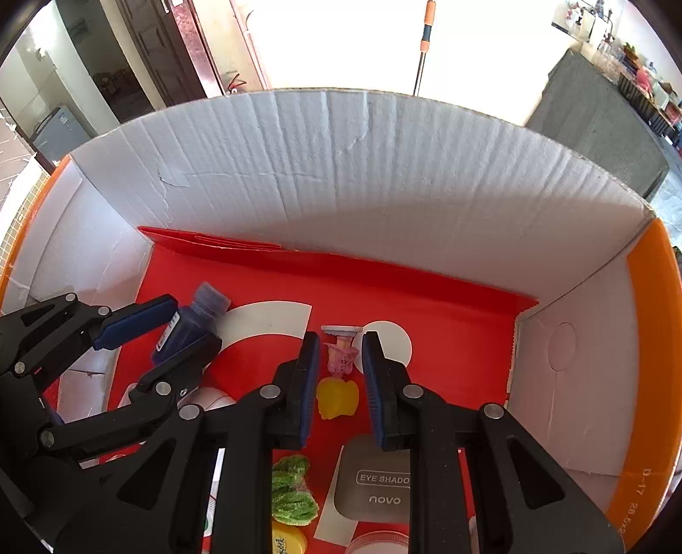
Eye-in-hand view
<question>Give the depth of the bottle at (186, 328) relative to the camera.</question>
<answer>131 mm</answer>
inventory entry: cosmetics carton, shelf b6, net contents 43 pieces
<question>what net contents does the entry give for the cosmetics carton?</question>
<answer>the entry gives net contents of 43 pieces.</answer>
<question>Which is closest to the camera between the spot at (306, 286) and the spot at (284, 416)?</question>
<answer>the spot at (284, 416)</answer>
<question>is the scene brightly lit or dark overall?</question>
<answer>brightly lit</answer>
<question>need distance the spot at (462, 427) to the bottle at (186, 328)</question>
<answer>142 mm</answer>
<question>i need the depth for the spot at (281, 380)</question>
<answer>88 mm</answer>
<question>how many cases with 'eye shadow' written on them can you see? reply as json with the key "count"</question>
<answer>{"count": 1}</answer>
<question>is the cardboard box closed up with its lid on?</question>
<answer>no, it's open</answer>
